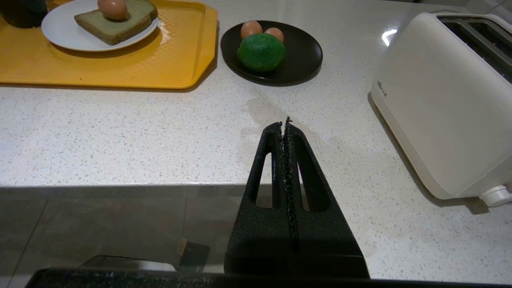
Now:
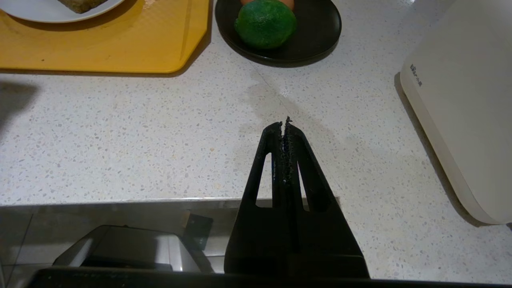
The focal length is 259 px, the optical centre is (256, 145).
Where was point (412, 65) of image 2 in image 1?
[378, 82]
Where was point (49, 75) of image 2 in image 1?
[85, 90]
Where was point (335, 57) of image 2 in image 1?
[318, 79]
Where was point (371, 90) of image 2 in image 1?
[348, 103]
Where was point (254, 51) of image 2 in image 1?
[252, 73]
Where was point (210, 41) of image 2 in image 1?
[216, 67]
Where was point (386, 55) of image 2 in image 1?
[360, 77]
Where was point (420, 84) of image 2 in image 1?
[385, 95]
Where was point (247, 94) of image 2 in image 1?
[246, 105]
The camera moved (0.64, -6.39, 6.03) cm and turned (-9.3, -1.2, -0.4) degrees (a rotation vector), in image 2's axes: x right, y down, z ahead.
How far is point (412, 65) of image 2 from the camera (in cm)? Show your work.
Match in image 1: (378, 82)
Lens distortion: small
Without the rotation = (378, 82) rotated by (9.3, 1.2, 0.4) degrees = (392, 35)
Disparity in y = 35 - 65 = -30 px
Pixels from centre = 35 - 145 = -110 px
Depth = (focal length × move down - pixels from centre × move ahead) / disparity = (259 × (-6.39) - (-110) × 6.03) / (-30) = (-1655.01 - (-663.3)) / (-30) = -991.71 / (-30) = 33.1 cm
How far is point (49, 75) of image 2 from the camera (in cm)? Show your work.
Match in image 1: (85, 90)
Lens distortion: small
Without the rotation = (85, 90) rotated by (9.3, 1.2, 0.4) degrees = (85, 44)
Disparity in x = 85 - 49 = 36 px
Pixels from centre = 85 - 256 = -171 px
Depth = (focal length × move right - pixels from centre × move ahead) / disparity = (259 × 0.64 - (-171) × 6.03) / 36 = (165.76 - (-1031.13)) / 36 = 1196.89 / 36 = 33.2 cm
